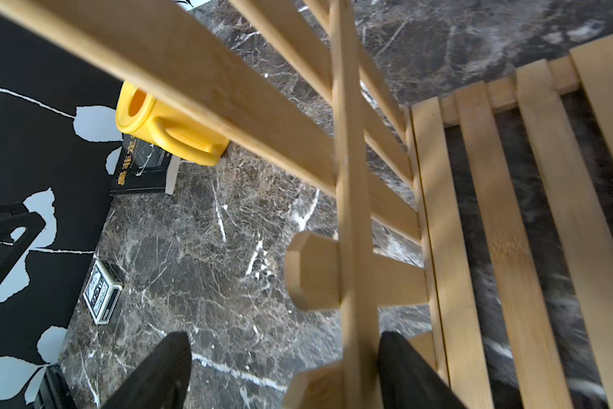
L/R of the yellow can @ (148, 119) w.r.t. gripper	Left
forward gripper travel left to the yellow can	248 millimeters
